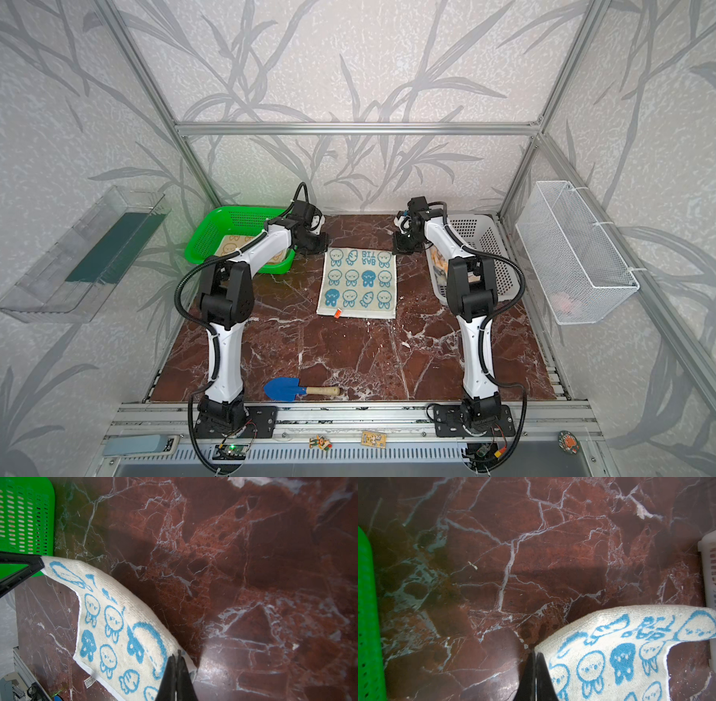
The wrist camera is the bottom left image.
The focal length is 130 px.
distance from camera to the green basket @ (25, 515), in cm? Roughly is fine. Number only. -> 23
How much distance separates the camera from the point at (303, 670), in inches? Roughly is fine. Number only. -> 5
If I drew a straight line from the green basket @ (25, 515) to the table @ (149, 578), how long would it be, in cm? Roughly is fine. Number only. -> 27
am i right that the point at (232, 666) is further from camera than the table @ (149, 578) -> No
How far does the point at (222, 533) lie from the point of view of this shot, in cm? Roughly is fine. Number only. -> 14
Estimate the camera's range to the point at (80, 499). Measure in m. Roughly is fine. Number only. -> 0.24
